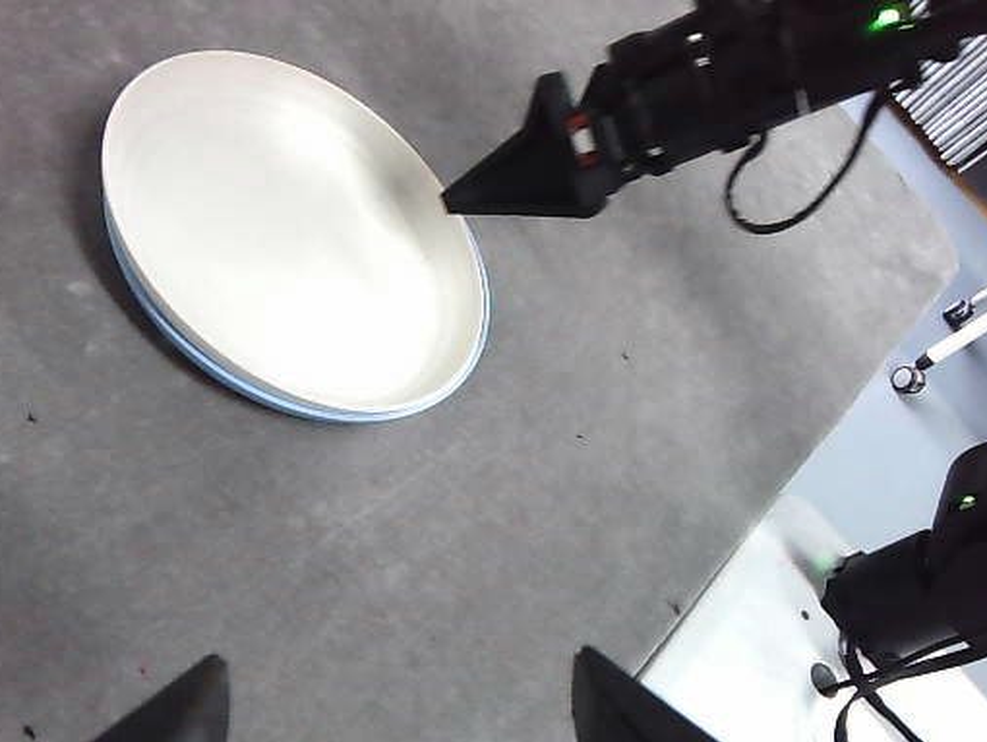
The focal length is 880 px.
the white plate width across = 210 mm.
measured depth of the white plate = 456 mm.
